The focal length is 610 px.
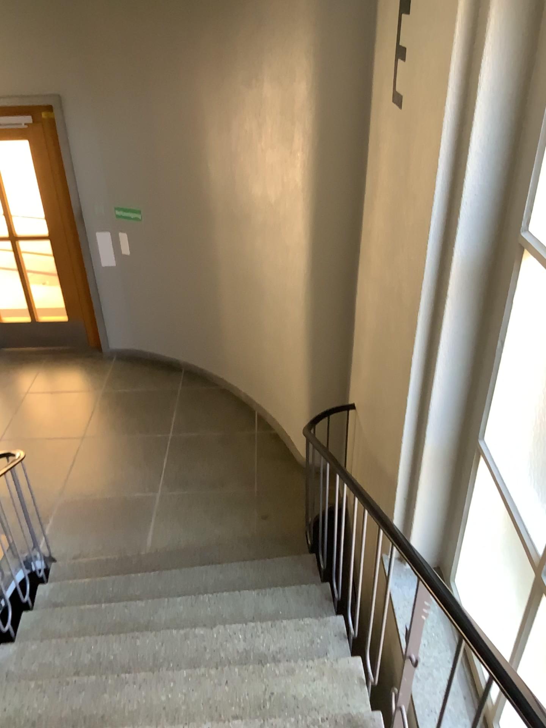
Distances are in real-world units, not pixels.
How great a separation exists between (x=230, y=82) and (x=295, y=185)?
0.95 m

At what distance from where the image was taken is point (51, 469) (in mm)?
4734

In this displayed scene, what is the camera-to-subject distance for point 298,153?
3.64 metres

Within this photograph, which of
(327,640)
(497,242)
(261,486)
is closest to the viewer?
(497,242)

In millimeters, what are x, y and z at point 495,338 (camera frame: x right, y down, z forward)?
(786, -62, 2145)

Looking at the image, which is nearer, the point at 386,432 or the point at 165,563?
the point at 386,432

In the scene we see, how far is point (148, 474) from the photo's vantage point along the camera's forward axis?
4.72 metres

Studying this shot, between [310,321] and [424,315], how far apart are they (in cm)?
170

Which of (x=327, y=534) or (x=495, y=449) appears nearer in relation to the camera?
(x=495, y=449)

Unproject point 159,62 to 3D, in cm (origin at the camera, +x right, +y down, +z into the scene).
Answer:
(-86, -223, 463)

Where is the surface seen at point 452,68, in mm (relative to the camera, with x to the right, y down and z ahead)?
(561, -895, 1893)

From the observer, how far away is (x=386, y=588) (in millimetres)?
2203

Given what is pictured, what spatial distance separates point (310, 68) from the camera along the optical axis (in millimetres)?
3320

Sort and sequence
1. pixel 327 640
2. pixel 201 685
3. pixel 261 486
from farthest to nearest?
pixel 261 486 → pixel 327 640 → pixel 201 685

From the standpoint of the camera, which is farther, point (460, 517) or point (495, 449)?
point (460, 517)

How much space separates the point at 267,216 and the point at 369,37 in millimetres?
1522

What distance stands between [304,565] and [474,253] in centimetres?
224

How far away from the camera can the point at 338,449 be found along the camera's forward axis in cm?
401

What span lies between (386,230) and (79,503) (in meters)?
2.90

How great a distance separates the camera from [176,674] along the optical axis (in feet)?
8.27

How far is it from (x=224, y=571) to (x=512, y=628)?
1.86 meters

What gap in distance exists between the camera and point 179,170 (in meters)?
4.97

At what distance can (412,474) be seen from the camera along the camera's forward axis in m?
2.69
